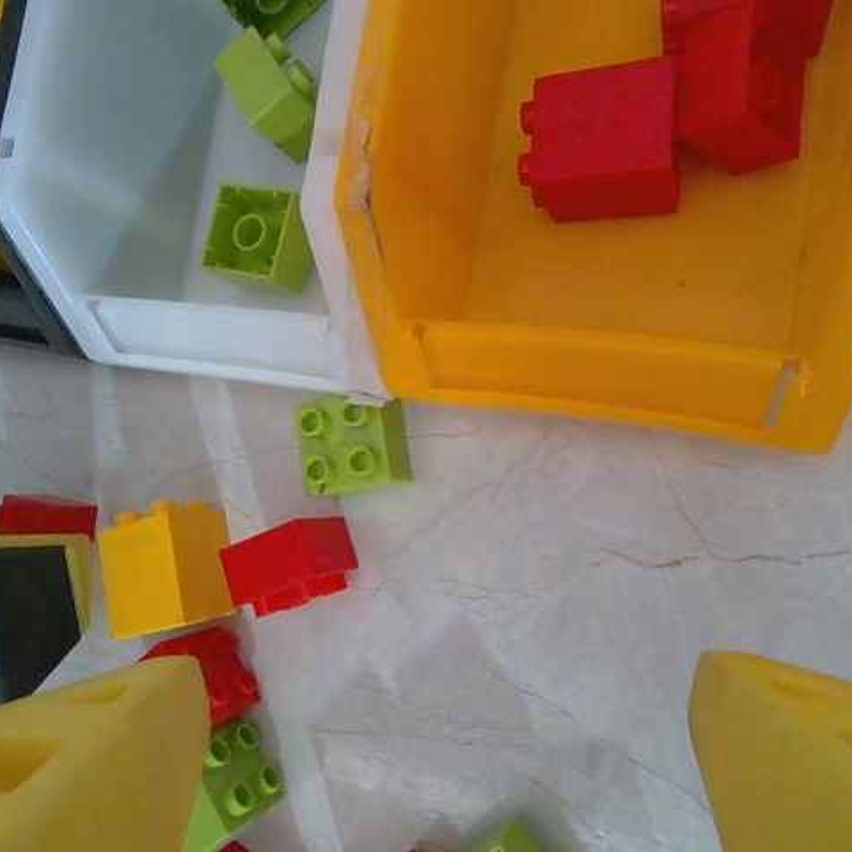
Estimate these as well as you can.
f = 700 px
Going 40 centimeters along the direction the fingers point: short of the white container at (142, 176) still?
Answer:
No.
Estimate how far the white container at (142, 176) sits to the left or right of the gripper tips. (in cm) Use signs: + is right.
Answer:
-10.9
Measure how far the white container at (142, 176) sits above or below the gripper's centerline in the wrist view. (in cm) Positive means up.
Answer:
4.3
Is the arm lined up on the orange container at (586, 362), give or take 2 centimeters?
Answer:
No.
